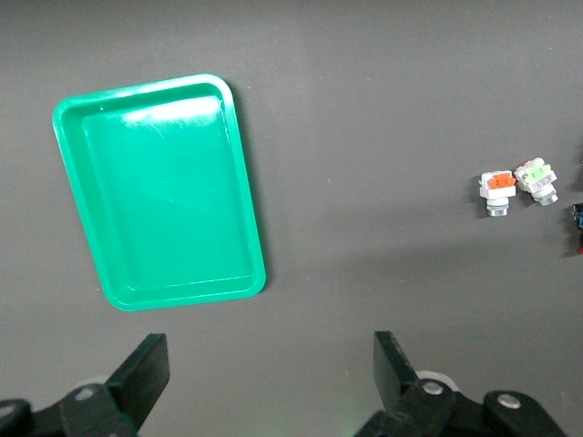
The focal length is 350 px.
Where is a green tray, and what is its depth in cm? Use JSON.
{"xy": [156, 200], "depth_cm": 54.9}
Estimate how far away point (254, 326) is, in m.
0.597
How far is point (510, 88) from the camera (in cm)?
48.3
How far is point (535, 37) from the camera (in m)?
0.467
